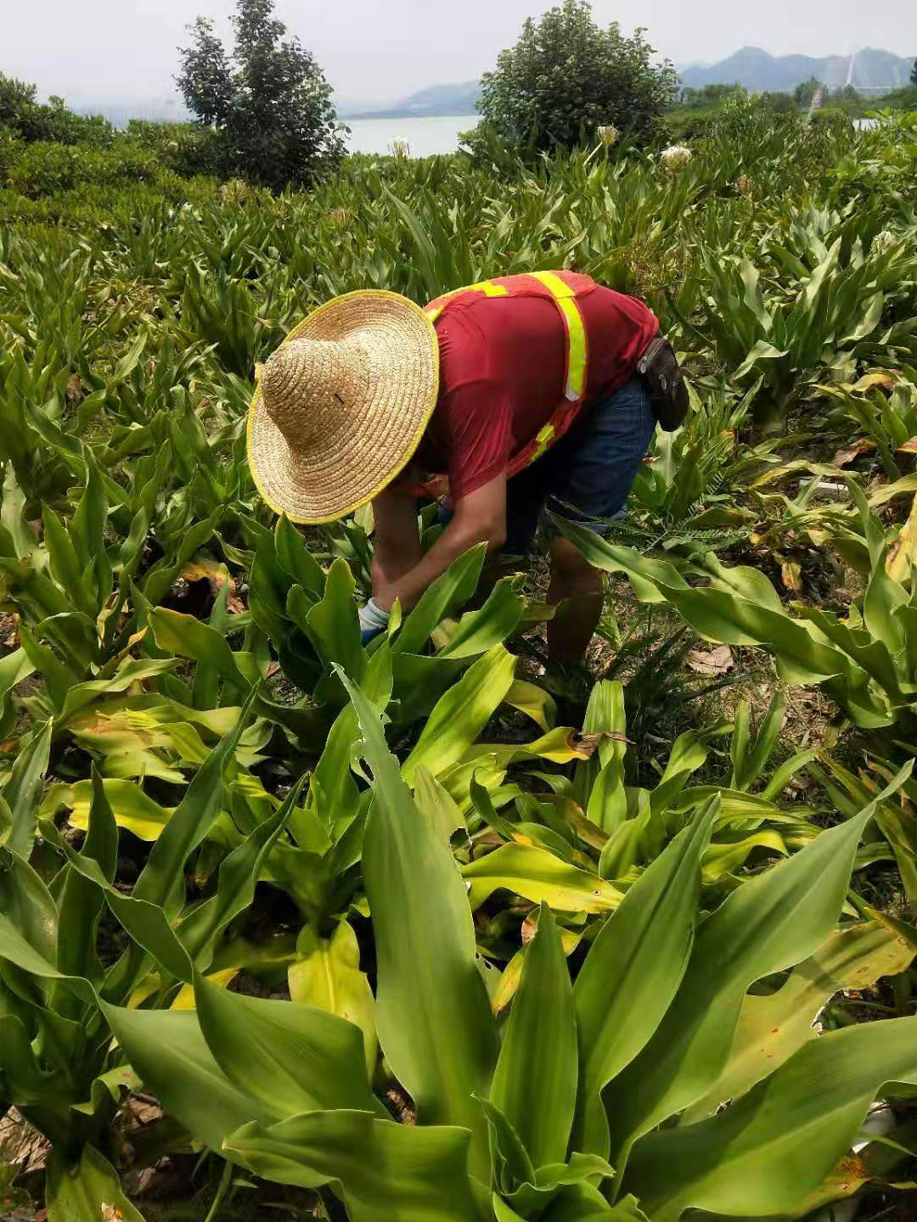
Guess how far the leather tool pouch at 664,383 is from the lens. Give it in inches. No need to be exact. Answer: 82 inches
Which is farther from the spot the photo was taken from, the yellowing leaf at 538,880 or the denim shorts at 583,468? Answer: the denim shorts
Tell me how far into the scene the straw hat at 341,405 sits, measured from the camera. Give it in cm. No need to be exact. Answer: 172 centimeters
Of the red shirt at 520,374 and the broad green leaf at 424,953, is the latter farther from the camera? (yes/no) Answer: no
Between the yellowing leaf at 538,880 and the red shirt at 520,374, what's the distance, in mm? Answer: 822 millimeters
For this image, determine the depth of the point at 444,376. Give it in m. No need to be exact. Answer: 1.77 meters
